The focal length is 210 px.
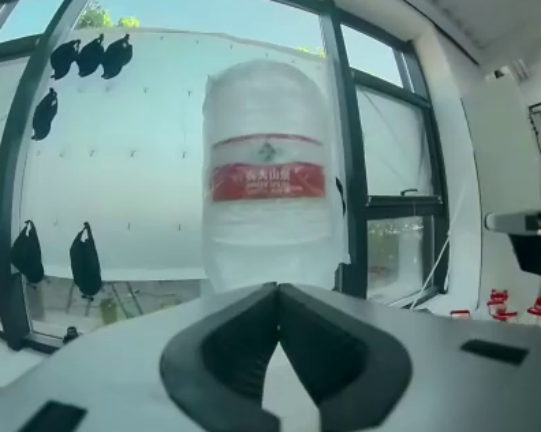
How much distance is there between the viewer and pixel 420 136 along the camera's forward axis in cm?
129.0

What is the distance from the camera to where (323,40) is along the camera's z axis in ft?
3.57

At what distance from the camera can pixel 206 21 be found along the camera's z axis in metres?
0.85

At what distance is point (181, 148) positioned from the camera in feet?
2.77

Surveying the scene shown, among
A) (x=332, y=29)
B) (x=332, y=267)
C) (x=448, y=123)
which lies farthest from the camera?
(x=448, y=123)

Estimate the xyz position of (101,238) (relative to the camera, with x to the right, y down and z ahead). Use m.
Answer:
(-0.718, 0.123, 0.756)

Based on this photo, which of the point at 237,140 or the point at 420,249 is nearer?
the point at 237,140

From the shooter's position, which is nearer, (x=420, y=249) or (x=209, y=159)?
(x=209, y=159)

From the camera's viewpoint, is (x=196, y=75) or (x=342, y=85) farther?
(x=342, y=85)

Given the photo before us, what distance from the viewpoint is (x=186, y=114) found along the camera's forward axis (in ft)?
2.78

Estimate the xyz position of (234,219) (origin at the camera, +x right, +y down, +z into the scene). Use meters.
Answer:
(-0.053, 0.006, 0.304)

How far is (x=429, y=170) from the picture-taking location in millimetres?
1315

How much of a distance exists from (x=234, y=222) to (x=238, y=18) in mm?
1368

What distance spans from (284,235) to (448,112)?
5.944 ft

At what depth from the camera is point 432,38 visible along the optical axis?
1089mm

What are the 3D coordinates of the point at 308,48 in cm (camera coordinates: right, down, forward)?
(24.7, -108.0, 105.7)

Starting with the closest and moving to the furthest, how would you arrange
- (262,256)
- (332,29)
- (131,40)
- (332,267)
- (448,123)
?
(262,256), (332,267), (131,40), (332,29), (448,123)

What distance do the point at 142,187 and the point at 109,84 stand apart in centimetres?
55.9

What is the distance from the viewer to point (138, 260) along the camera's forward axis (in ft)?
2.65

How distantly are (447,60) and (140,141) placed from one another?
2.26 m

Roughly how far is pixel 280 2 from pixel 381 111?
1.08 m

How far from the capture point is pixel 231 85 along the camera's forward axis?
0.31 m

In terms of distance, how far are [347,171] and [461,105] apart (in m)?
1.16
